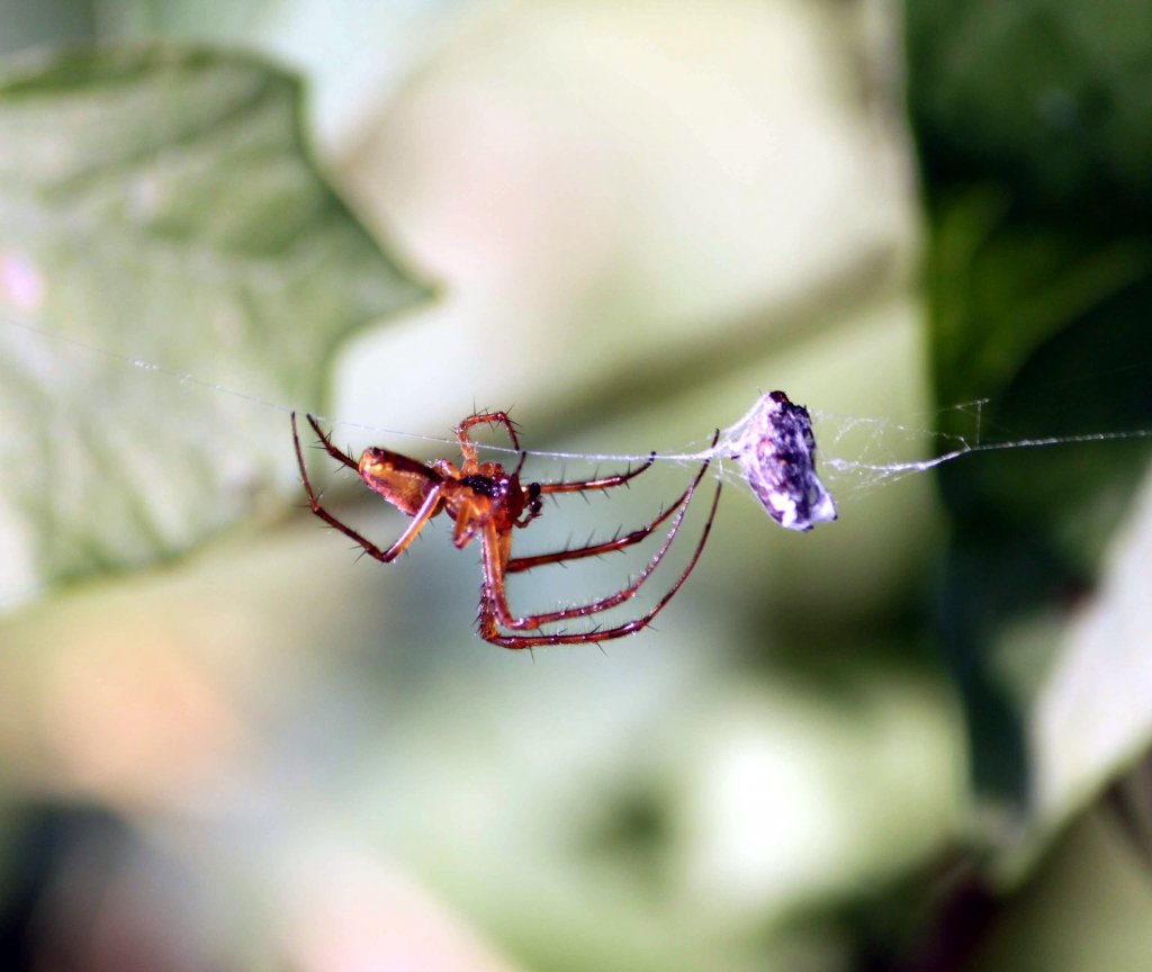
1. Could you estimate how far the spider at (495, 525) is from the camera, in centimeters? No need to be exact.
8
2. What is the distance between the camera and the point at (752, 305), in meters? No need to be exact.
0.09
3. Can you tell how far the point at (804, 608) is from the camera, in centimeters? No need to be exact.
10
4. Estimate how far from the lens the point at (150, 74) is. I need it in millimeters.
72
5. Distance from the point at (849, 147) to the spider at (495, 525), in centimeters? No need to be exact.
3
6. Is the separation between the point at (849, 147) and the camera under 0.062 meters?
no
